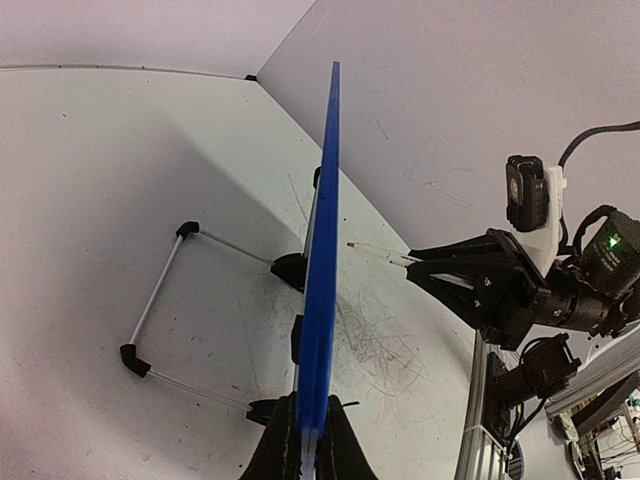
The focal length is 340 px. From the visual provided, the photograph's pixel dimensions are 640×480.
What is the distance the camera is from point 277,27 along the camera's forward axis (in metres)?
0.626

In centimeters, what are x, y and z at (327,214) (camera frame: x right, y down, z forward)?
(0.4, -0.5, 9.1)

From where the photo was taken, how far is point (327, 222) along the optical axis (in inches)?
3.45

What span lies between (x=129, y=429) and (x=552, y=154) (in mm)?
697

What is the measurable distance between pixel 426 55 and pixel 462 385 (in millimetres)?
581

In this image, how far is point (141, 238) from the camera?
0.892 feet

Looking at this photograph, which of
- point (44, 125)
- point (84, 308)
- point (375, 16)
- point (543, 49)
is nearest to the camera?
point (84, 308)

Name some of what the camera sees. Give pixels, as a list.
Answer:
- black cable (612,128)
- green light (612,242)

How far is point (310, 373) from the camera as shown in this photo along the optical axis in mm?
64

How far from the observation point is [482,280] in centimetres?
24.4

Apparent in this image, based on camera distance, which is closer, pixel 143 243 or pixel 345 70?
pixel 143 243

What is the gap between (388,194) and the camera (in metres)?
0.661

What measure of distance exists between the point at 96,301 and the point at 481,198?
2.018 feet

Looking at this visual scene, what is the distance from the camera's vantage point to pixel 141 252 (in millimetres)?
263

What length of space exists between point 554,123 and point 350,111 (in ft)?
1.313

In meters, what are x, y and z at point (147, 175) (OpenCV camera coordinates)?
(-0.170, -0.060, 0.322)

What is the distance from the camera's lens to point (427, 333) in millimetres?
484

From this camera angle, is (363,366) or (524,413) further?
(524,413)
